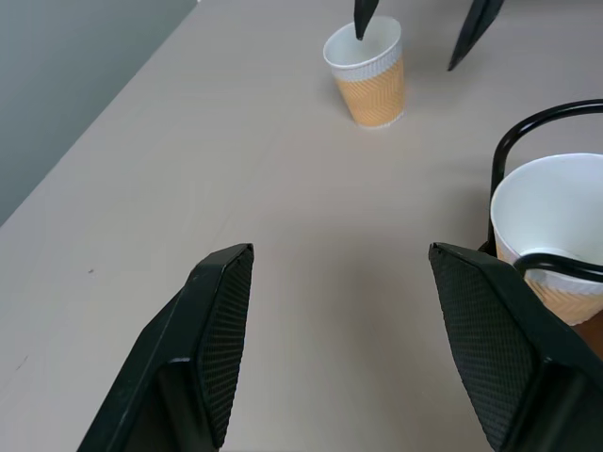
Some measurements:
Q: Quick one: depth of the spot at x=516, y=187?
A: 204mm.
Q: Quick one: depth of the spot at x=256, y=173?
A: 413mm.
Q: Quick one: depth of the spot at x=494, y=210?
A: 193mm.
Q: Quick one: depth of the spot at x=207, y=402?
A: 65mm.
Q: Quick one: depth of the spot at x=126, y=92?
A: 659mm.
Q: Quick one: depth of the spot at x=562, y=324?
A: 63mm.
